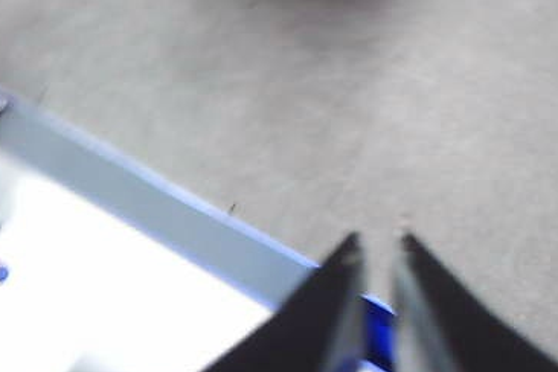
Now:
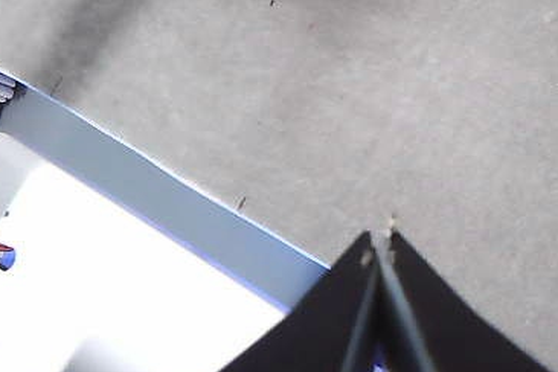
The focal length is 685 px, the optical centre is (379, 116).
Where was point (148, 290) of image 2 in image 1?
[142, 303]
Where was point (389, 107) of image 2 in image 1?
[374, 107]
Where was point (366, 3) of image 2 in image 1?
[345, 2]
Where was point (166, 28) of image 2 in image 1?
[146, 36]
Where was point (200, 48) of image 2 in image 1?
[181, 55]
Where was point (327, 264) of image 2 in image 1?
[318, 265]
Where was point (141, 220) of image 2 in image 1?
[131, 233]
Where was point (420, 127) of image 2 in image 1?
[405, 125]
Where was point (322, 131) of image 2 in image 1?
[308, 134]
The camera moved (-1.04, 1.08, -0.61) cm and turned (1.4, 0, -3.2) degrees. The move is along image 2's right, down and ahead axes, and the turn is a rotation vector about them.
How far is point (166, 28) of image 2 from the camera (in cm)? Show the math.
Match in image 1: (146, 36)
Lens distortion: small
With the camera's turn undone = (146, 36) rotated by (-1.4, 0, 3.2) degrees = (151, 40)
Shift in x = 151 - 166 = -15 px
Pixels from centre = 151 - 379 = -228 px
Depth = (focal length × move right - pixels from centre × move ahead) / shift = (685 × (-1.04) - (-228) × (-0.61)) / (-15) = (-712.4 - 139.08) / (-15) = -851.48 / (-15) = 56.8 cm
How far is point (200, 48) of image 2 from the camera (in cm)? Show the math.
Match in image 1: (181, 55)
Lens distortion: small
With the camera's turn undone = (181, 55) rotated by (-1.4, 0, 3.2) degrees = (185, 61)
Shift in x = 185 - 200 = -15 px
Pixels from centre = 185 - 379 = -194 px
Depth = (focal length × move right - pixels from centre × move ahead) / shift = (685 × (-1.04) - (-194) × (-0.61)) / (-15) = (-712.4 - 118.34) / (-15) = -830.74 / (-15) = 55.4 cm
